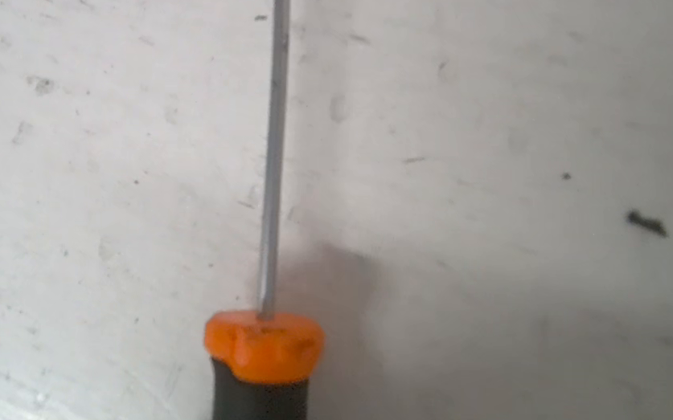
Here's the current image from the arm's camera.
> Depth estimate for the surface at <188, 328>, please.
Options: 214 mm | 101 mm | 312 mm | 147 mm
101 mm
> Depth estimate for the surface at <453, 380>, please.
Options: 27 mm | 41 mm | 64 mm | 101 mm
101 mm
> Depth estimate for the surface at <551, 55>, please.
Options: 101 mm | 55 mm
101 mm
